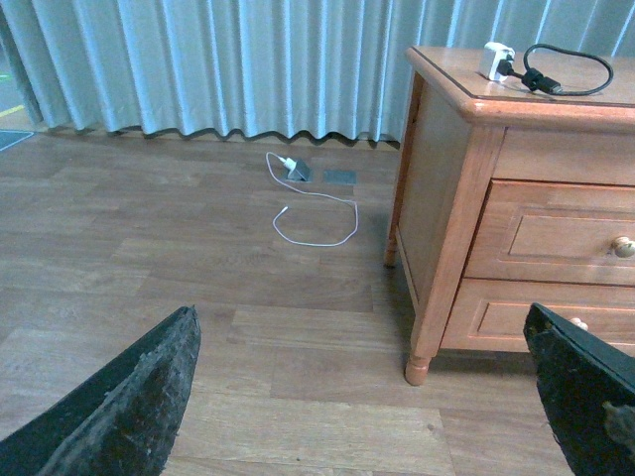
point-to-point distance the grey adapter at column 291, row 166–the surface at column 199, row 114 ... 53.0 centimetres.
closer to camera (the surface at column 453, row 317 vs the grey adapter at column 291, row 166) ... The surface at column 453, row 317.
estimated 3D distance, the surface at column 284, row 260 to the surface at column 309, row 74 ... 92.1 centimetres.
